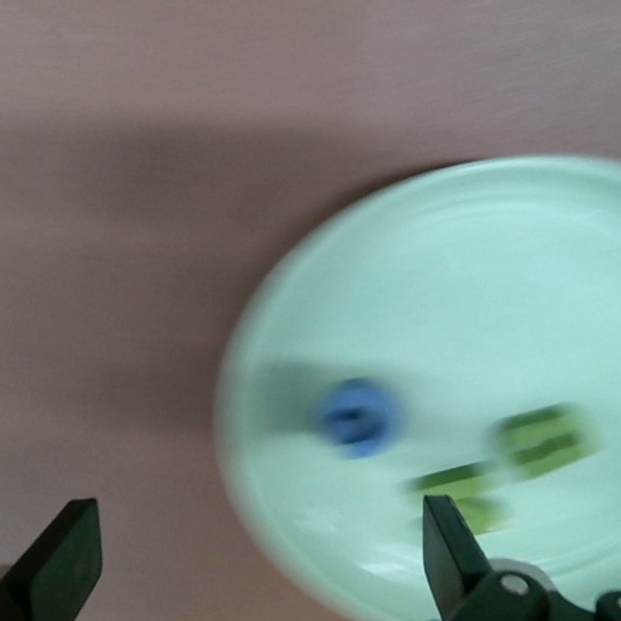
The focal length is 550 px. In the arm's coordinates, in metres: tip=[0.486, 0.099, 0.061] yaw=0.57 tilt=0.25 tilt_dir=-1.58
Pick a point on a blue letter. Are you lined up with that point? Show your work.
Blue letter: at (360, 416)
Going straight down, the gripper lands at: (287, 411)
Offset right in the image ≈ 0.028 m
Offset up in the image ≈ -0.001 m
Image right, in the arm's axes = (cos(yaw), sin(yaw)) = (cos(0.57), sin(0.57)) = (0.842, 0.540)
Image up, in the arm's axes = (-sin(yaw), cos(yaw)) = (-0.540, 0.842)
Move = offset right × image right + offset up × image up = 0.028 × (0.842, 0.540) + (-0.001) × (-0.540, 0.842) = (0.024, 0.014) m
New position = tip + move = (0.486, 0.099) + (0.024, 0.014) = (0.510, 0.113) m
Distance to move = √(0.024² + 0.014²) = 0.028 m
Lined up (within 0.02 m)? 0.028 ≥ 0.02, so no
